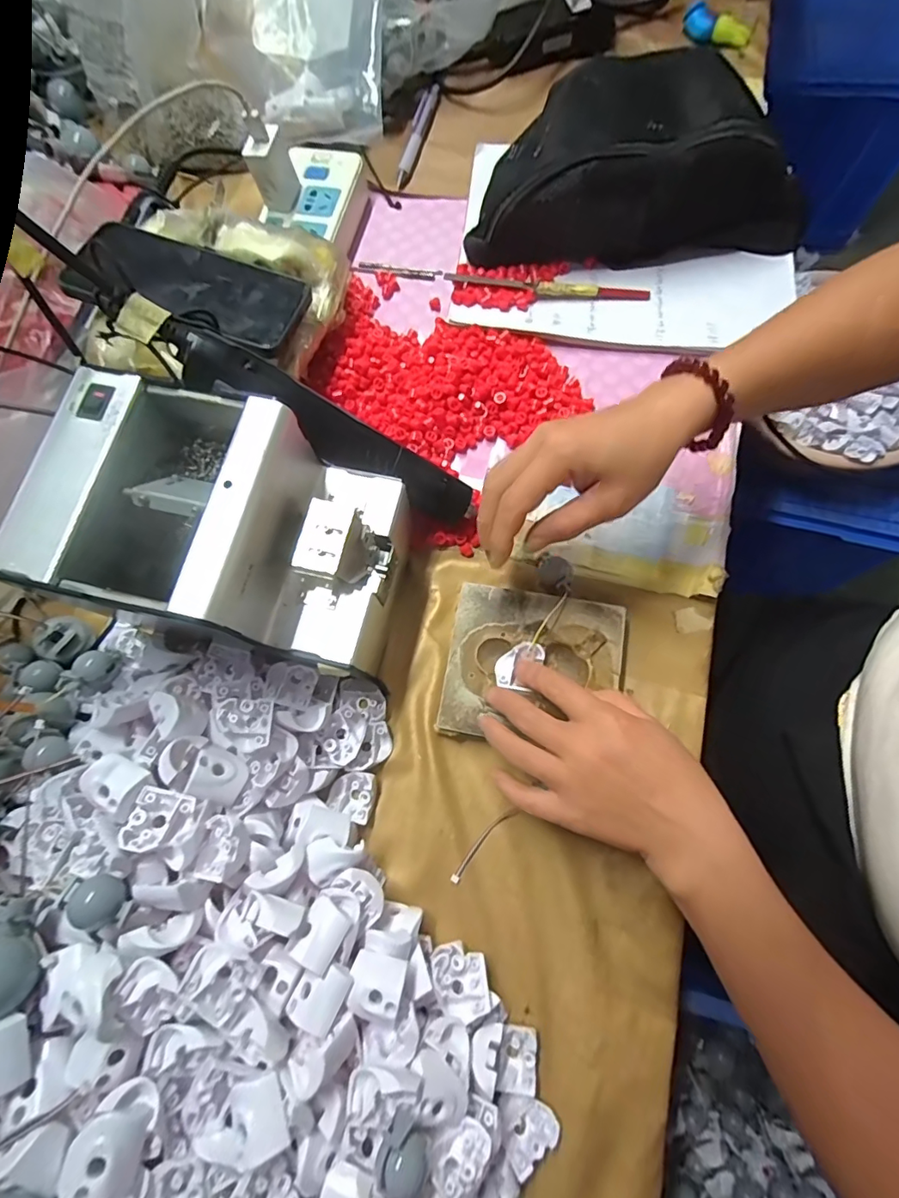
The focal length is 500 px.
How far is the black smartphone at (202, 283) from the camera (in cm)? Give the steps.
Edge pixels: (77, 254), (300, 322)
True span across the line of sight ≈ 17.0 cm
Apparent span = √((300 − 77)² + (322 − 254)²) = 233 px
Depth = focal length × true span / apparent span = 500 × 17.0 / 233 = 36.5 cm
